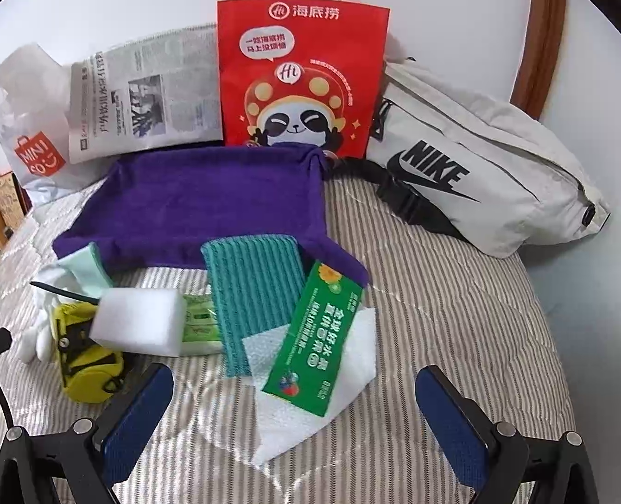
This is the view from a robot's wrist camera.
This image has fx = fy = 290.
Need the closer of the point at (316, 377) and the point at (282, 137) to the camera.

the point at (316, 377)

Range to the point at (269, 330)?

around 218 mm

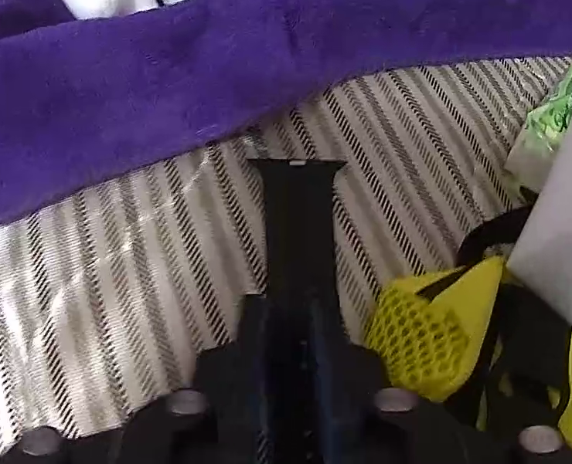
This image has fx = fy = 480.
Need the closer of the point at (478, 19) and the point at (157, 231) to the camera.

the point at (157, 231)

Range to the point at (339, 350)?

around 97 mm

